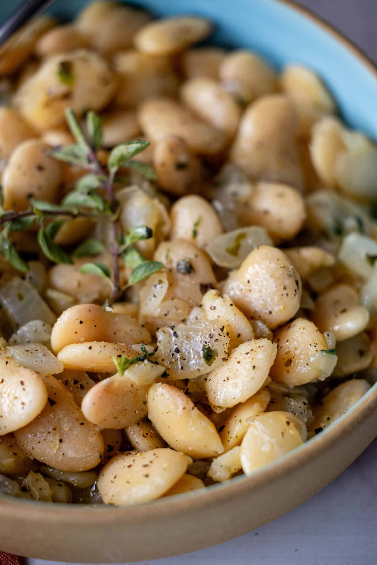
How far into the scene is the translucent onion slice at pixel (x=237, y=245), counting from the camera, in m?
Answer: approx. 0.195 metres
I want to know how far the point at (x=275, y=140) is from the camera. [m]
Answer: approx. 0.226 metres
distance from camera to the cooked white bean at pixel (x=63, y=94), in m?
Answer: approx. 0.223 metres
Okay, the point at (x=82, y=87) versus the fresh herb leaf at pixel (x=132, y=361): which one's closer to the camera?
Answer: the fresh herb leaf at pixel (x=132, y=361)
